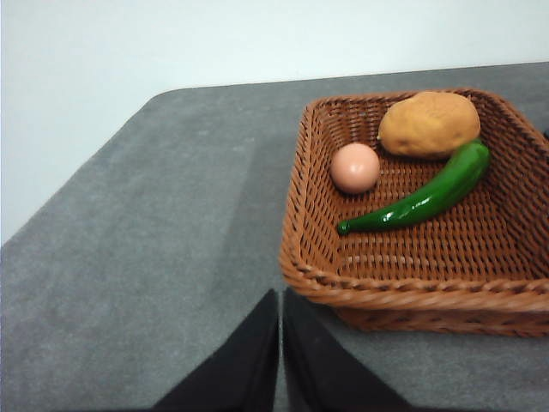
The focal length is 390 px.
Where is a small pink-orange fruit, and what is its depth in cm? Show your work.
Position in the image: (355, 167)
Edge pixels: (355, 142), (355, 194)
Span in pixels = 194 - 142 = 52 px
True span ~ 4.8 cm
Distance = focal length * true span / span in pixels = 390 * 4.8 / 52 = 36.0 cm
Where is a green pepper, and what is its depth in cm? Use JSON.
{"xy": [425, 193], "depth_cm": 30.5}
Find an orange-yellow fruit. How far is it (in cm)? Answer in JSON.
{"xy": [429, 124], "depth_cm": 35.5}
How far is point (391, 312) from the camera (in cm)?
22.0
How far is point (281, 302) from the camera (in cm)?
27.1
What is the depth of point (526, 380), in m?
0.211
